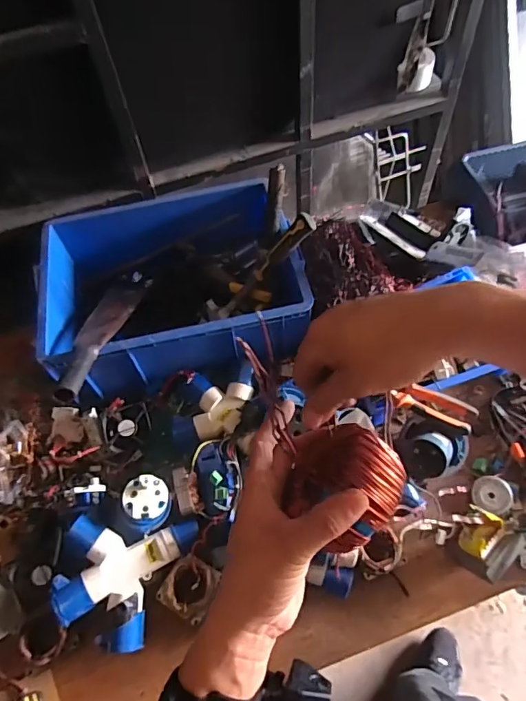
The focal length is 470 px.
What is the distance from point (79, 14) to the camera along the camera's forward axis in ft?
2.401

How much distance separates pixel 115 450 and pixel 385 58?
989 mm

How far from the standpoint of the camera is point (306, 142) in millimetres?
1072

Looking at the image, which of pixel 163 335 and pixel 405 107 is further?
pixel 405 107

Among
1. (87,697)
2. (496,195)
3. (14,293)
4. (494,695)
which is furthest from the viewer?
(14,293)

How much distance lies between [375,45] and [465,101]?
102.4cm

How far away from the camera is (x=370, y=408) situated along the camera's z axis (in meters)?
0.834

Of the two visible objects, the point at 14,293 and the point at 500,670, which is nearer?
the point at 500,670

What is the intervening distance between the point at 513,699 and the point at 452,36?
161.5 centimetres

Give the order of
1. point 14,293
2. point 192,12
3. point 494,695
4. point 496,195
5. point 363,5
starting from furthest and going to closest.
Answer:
point 14,293 → point 494,695 → point 496,195 → point 363,5 → point 192,12

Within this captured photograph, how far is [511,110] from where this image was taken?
66.72 inches

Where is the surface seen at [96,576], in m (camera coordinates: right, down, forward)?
(-0.245, 0.333, 0.701)

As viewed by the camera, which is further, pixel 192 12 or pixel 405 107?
pixel 405 107

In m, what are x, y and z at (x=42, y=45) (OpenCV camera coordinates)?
(-0.353, -0.488, 0.759)

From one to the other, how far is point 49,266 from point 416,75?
928 mm

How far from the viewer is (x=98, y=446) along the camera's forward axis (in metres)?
0.851

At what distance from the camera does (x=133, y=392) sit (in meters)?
0.920

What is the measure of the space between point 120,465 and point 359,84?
949mm

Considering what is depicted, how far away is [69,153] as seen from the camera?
924 millimetres

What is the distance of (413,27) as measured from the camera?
99.3 centimetres

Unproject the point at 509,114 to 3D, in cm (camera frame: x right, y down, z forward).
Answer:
(87.2, -83.5, 168.2)

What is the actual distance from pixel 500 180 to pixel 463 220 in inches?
7.50

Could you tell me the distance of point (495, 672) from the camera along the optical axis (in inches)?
49.93
